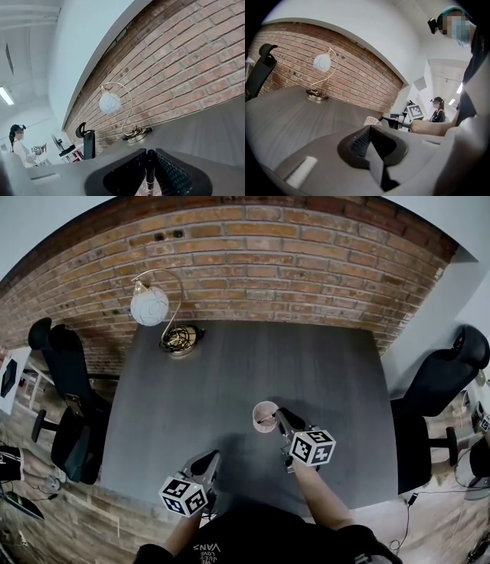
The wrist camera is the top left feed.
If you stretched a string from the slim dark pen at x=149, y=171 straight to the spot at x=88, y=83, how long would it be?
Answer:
1180 millimetres
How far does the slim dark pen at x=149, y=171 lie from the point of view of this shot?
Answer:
91 millimetres
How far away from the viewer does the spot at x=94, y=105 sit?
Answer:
1201 millimetres
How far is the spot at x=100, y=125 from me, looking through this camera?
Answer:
1237 millimetres
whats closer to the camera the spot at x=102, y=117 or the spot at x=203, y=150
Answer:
the spot at x=203, y=150
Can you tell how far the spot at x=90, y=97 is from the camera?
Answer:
1217 millimetres
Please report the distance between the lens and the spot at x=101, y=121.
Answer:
1194 millimetres
